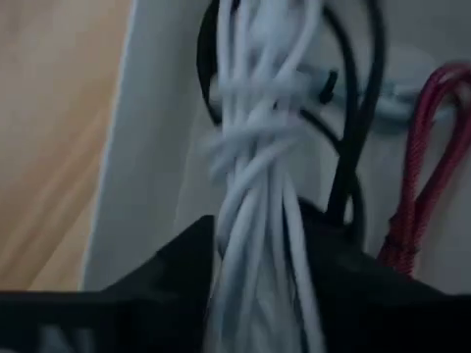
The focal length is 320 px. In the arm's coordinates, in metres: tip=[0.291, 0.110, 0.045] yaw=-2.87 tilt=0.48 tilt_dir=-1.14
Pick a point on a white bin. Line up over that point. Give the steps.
White bin: pixel (159, 191)
Spot straight below the gripper: (257, 234)
Gap right in the image ≈ -0.049 m
Gap up in the image ≈ 0.020 m
Image right, in the arm's axes = (cos(yaw), sin(yaw)) = (cos(-2.87), sin(-2.87)) = (-0.963, -0.268)
Image up, in the arm's axes = (-sin(yaw), cos(yaw)) = (0.268, -0.963)
Move = gap right · image right + gap up · image up = -0.049 · (-0.963, -0.268) + 0.020 · (0.268, -0.963) = (0.053, -0.006) m
Target = tip + move = (0.291, 0.110) + (0.053, -0.006) = (0.344, 0.104) m
Distance to move = √(0.053² + (-0.006)²) = 0.053 m
Already lined up (within 0.02 m)? 0.053 ≥ 0.02, so no
